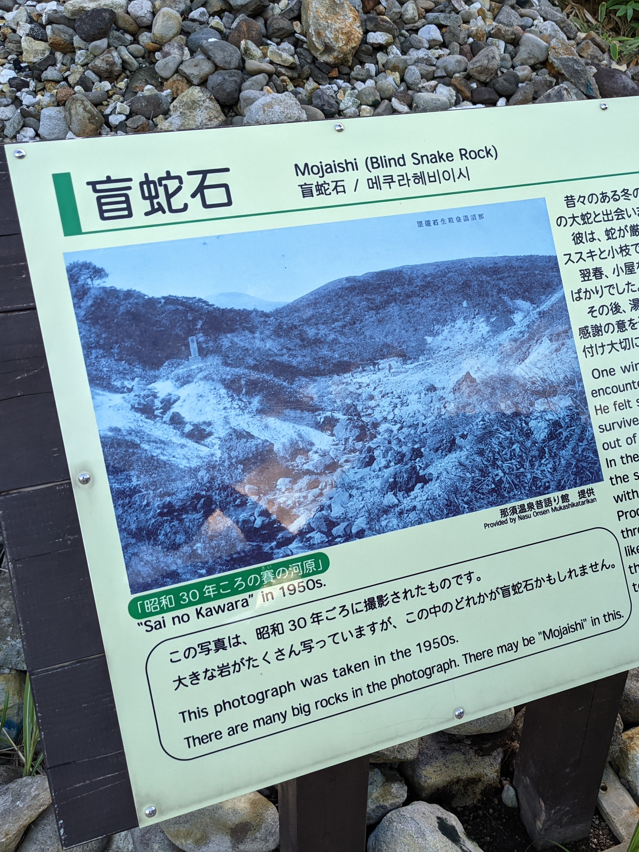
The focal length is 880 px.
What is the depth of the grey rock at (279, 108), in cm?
340.0
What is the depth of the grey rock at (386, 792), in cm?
162.0
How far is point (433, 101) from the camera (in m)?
3.44
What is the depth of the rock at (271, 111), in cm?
340.0
